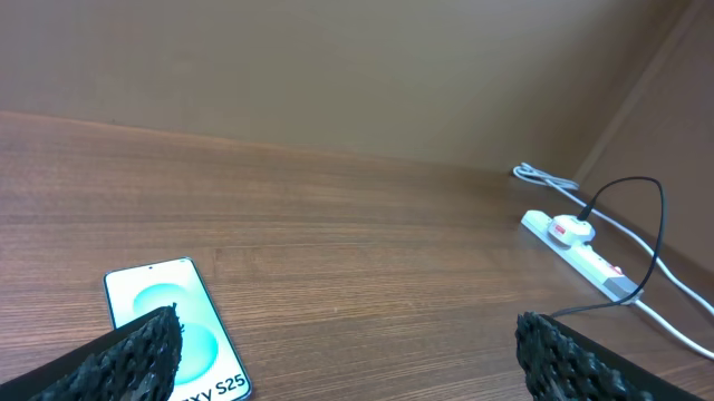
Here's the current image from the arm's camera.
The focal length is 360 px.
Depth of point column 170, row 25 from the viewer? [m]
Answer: 0.470 metres
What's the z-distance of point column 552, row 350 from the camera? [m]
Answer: 0.084 metres
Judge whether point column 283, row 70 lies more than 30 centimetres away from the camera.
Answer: Yes
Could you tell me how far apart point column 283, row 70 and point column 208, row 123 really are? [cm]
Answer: 14.3 centimetres
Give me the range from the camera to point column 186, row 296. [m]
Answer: 0.292 metres
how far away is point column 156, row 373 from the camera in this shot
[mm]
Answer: 84 millimetres
